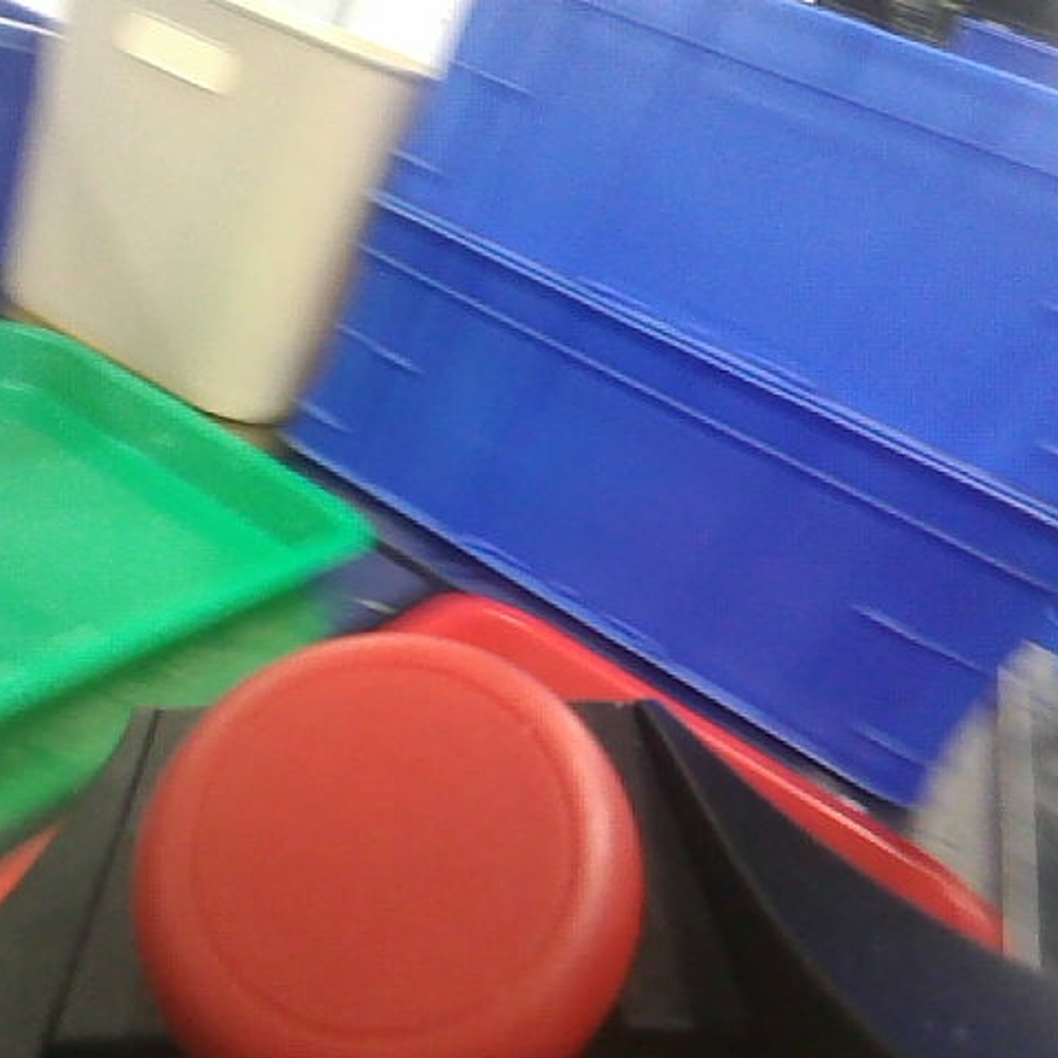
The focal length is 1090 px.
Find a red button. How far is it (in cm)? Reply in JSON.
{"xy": [386, 869], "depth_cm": 7.6}
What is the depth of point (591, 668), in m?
0.491
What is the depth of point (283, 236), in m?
0.625
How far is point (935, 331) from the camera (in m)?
0.495
